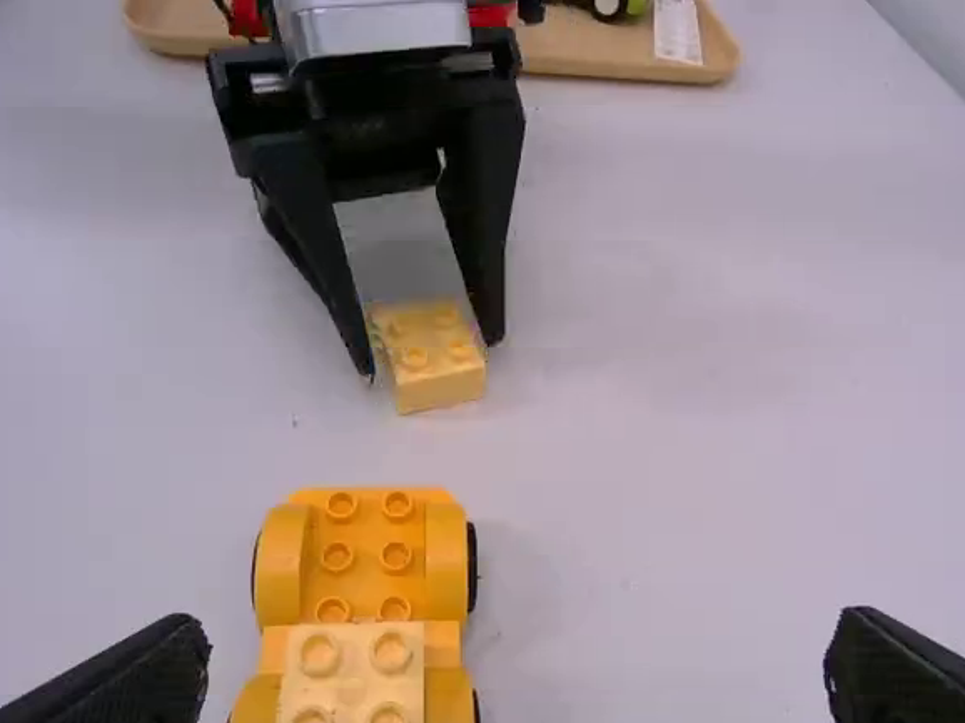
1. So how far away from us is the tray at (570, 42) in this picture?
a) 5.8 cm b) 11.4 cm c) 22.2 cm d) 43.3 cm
d) 43.3 cm
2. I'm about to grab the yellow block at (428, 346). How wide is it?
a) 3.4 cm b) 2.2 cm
a) 3.4 cm
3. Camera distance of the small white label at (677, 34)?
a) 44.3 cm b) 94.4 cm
a) 44.3 cm
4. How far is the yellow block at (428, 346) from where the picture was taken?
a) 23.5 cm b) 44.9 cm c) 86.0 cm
a) 23.5 cm
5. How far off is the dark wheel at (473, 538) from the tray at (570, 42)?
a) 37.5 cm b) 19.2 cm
a) 37.5 cm
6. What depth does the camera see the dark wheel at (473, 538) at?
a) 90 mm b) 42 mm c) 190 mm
c) 190 mm
